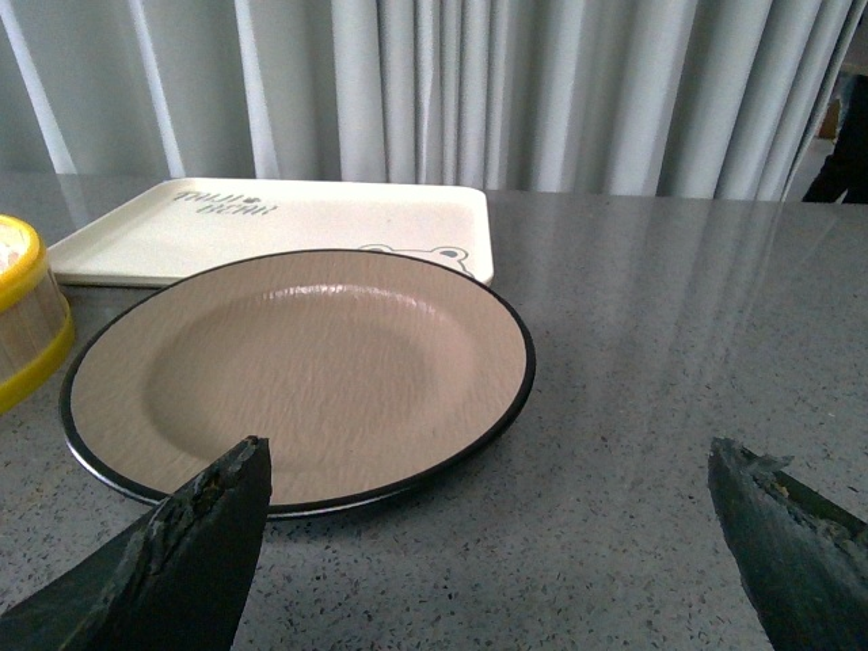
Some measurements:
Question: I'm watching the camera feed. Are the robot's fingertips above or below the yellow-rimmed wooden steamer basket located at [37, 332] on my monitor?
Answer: below

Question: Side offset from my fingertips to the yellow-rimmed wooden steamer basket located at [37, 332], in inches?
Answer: left: 9.6

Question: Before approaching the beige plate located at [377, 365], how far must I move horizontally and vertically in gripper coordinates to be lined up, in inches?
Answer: left: 1.6 / down: 3.9

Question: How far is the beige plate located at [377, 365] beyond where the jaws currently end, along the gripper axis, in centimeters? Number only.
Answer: 17.8

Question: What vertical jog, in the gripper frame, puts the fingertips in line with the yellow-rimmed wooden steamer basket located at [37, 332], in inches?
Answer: down: 3.5

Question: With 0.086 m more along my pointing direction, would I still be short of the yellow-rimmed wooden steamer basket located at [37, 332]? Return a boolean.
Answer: true

